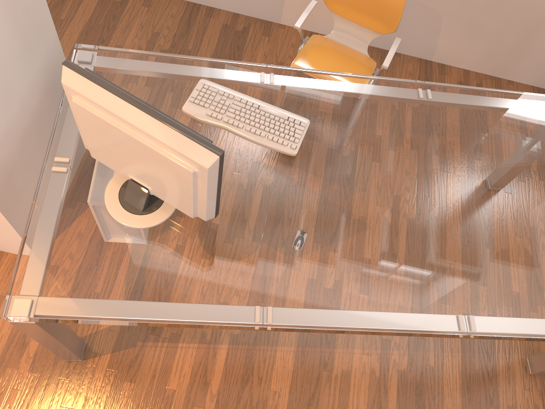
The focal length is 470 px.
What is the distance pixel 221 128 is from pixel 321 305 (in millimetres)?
748

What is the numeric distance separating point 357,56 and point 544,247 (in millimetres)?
1322

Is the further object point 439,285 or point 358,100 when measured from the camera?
point 358,100

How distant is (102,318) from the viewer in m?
1.41

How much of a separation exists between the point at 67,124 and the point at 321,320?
1.13 meters

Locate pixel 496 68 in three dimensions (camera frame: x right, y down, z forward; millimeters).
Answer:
(1505, -909, 3166)

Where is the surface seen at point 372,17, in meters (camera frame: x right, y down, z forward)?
(0.51, -0.95, 2.40)

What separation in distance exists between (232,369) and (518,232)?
1.31m

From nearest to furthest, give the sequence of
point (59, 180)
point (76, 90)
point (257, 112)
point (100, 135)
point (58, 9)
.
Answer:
1. point (76, 90)
2. point (100, 135)
3. point (59, 180)
4. point (257, 112)
5. point (58, 9)

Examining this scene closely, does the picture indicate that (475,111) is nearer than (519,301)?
No

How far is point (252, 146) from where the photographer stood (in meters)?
1.77

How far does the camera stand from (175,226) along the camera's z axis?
1.58 metres

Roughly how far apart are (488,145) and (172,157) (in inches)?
52.4

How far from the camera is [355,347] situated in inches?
87.7

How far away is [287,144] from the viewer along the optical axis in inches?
69.6

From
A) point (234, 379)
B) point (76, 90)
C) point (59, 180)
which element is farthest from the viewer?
point (234, 379)

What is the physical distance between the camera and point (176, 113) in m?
1.79

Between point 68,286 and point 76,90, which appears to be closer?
point 76,90

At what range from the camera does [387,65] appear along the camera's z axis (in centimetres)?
224

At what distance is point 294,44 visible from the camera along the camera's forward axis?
10.1 ft

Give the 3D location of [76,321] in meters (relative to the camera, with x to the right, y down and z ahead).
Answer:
(-0.59, 0.35, 1.42)

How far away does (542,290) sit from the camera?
5.45ft

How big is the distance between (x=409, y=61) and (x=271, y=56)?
0.94 metres
